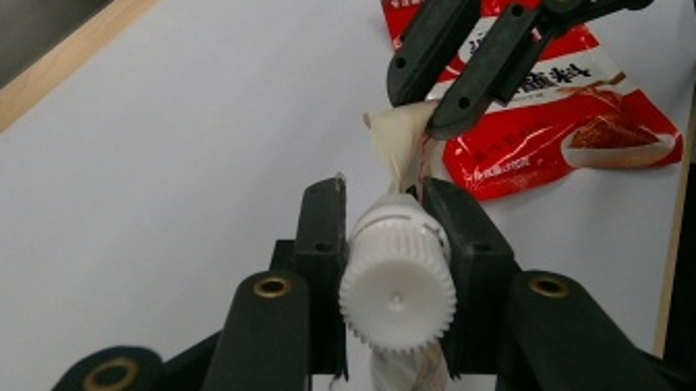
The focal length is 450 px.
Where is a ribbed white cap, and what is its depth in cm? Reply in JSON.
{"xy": [398, 301], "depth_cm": 7.8}
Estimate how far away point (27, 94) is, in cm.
44.3
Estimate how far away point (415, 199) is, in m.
0.106
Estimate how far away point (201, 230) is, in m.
0.305
